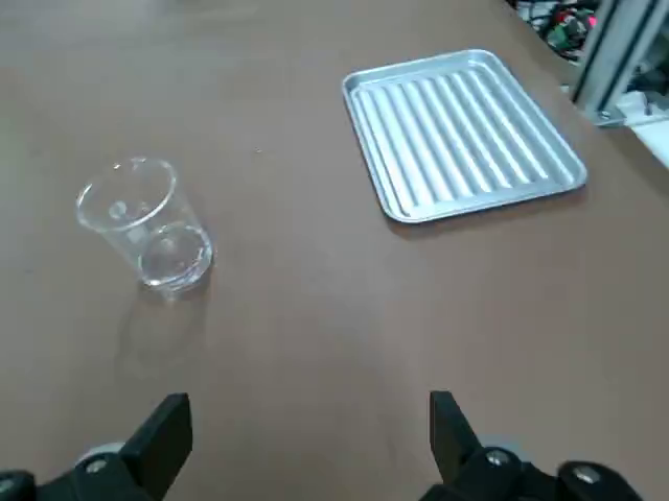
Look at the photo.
Which of point <399, 367> and point <66, 145> is at the front, depth-wise? Point <399, 367>.
I'd like the distance from the camera to point <309, 246>. Measure in meters. No need to be exact. About 0.38 meters.
Distance of point <22, 351> from the lens? Measure in meters. No need to be exact. About 0.35 meters.
If I'm looking through this camera, how far away is point <400, 463>? Measure in meters. No need to be exact. About 0.27 meters.
How far does point <640, 106> lie from the point of view of this shot? Measure in meters. No need to be exact. About 0.43 meters.
